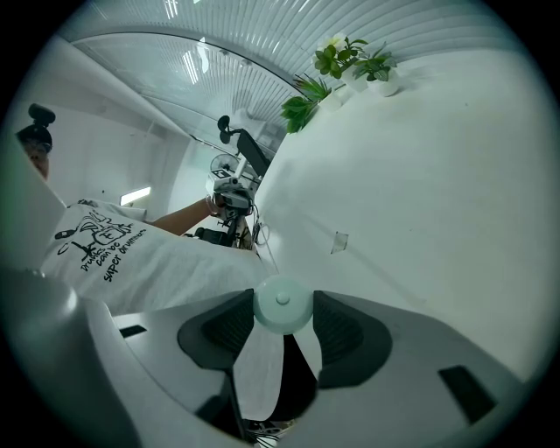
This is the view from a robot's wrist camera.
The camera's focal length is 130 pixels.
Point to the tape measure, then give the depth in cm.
(283, 304), 9.6 centimeters
